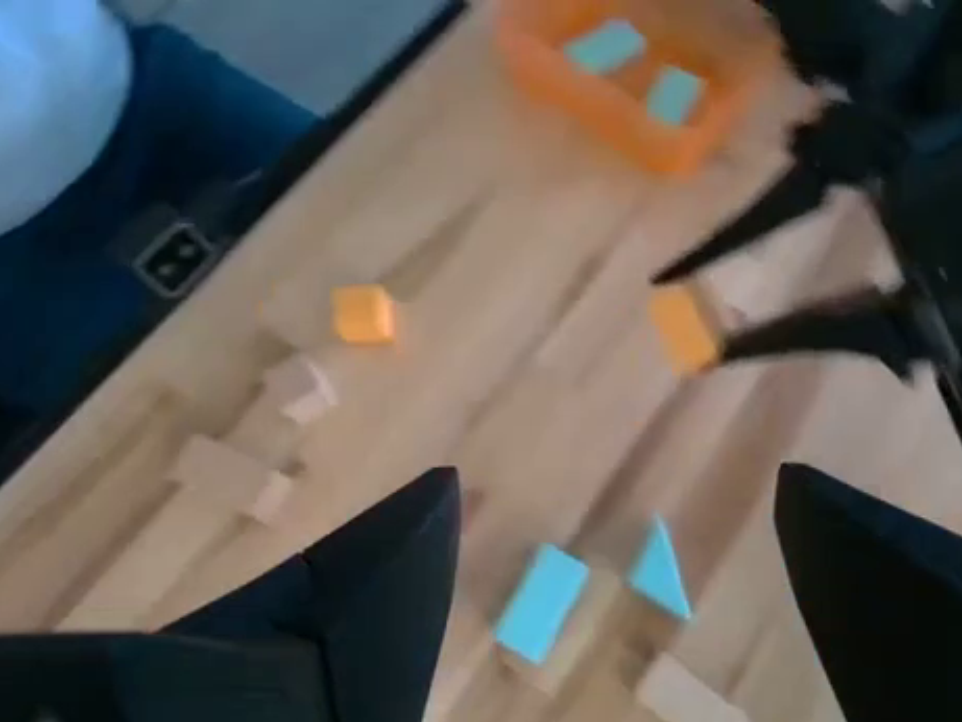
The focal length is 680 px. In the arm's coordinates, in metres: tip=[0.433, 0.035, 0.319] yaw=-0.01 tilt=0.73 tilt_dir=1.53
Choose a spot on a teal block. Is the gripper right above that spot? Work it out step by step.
Teal block: pixel (554, 583)
Where the gripper would land: (564, 597)
Error right in the image ~ -0.006 m
Error up in the image ~ 0.008 m
Image right, in the arm's axes = (cos(yaw), sin(yaw)) = (cos(-0.01), sin(-0.01)) = (1.000, -0.010)
Image up, in the arm's axes = (-sin(yaw), cos(yaw)) = (0.010, 1.000)
Move = error right * image right + error up * image up = -0.006 * (1.000, -0.010) + 0.008 * (0.010, 1.000) = (-0.006, 0.008) m
New position = tip + move = (0.433, 0.035) + (-0.006, 0.008) = (0.427, 0.043) m
Distance to move = sqrt((-0.006)**2 + 0.008**2) = 0.010 m
Lined up (within 0.02 m)? 0.010 < 0.02, so yes
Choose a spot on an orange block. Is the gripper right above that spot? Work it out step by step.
Orange block: pixel (364, 303)
Where the gripper would land: (564, 597)
Error right in the image ~ -0.132 m
Error up in the image ~ 0.182 m
Image right, in the arm's axes = (cos(yaw), sin(yaw)) = (cos(-0.01), sin(-0.01)) = (1.000, -0.010)
Image up, in the arm's axes = (-sin(yaw), cos(yaw)) = (0.010, 1.000)
Move = error right * image right + error up * image up = -0.132 * (1.000, -0.010) + 0.182 * (0.010, 1.000) = (-0.130, 0.183) m
New position = tip + move = (0.433, 0.035) + (-0.130, 0.183) = (0.303, 0.218) m
Distance to move = sqrt((-0.130)**2 + 0.183**2) = 0.224 m
Lined up (within 0.02 m)? 0.224 >= 0.02, so no
